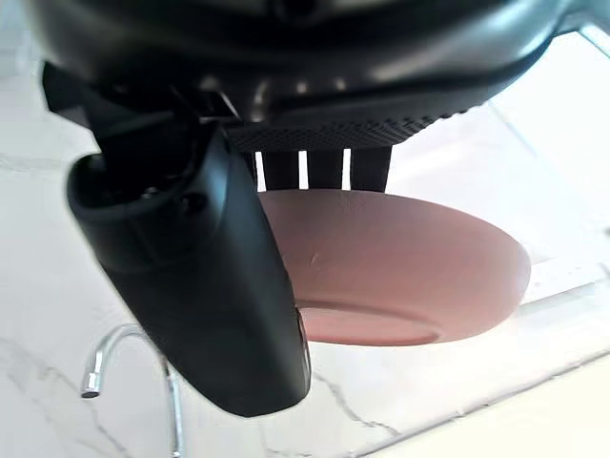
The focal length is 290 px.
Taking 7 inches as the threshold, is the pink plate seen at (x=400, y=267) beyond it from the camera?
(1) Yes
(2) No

(2) No

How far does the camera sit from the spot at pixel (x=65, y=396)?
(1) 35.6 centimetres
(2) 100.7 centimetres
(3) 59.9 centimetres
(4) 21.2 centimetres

(3) 59.9 centimetres

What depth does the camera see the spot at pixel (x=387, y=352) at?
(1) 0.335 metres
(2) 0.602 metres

(2) 0.602 metres

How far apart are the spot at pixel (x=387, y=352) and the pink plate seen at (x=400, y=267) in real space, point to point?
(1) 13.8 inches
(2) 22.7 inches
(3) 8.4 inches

(2) 22.7 inches

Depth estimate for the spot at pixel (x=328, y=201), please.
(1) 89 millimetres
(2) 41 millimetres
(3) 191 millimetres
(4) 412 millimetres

(1) 89 millimetres

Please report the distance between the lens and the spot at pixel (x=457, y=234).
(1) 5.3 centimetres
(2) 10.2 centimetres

(2) 10.2 centimetres

